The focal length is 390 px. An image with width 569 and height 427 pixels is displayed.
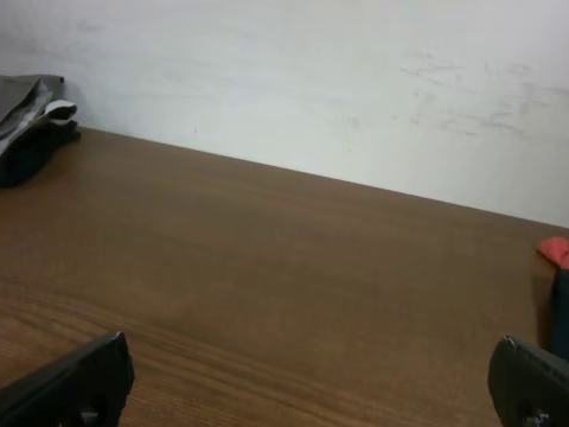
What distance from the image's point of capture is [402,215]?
21.73 inches

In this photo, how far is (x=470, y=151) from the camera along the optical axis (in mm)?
563

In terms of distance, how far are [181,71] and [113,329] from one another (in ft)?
1.486

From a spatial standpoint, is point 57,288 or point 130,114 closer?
point 57,288

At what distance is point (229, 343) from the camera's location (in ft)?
1.058

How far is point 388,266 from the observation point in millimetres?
438

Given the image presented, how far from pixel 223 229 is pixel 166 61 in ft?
1.097

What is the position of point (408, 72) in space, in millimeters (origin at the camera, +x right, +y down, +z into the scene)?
(179, -203, 541)

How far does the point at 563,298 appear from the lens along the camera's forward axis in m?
0.358

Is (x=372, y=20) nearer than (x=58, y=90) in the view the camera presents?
Yes

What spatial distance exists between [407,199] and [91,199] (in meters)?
0.450

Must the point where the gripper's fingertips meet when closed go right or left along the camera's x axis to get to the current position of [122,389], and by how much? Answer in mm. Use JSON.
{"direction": "left", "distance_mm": 45}

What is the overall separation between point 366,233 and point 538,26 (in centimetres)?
34.8

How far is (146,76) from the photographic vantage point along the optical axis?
662mm

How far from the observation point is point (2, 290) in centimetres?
35.5

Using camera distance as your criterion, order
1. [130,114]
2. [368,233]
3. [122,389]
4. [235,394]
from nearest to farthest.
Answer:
[122,389] → [235,394] → [368,233] → [130,114]

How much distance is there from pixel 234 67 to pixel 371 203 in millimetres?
304

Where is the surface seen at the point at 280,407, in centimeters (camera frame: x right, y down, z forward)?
(-0.2, 13.8, 27.5)

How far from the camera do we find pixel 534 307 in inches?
15.45

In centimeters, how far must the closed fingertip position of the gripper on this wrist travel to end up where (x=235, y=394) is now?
21.4

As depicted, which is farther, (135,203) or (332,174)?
(332,174)

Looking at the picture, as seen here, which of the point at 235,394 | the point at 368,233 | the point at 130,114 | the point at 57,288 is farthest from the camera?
the point at 130,114

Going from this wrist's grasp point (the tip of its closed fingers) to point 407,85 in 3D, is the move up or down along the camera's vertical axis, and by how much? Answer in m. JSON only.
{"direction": "up", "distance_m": 0.221}

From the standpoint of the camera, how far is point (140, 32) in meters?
0.629

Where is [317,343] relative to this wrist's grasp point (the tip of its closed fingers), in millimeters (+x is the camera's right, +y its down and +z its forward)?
(22, 77, 234)

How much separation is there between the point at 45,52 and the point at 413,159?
2.162 feet

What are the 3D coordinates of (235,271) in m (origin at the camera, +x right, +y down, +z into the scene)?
(-0.051, 0.060, 0.408)
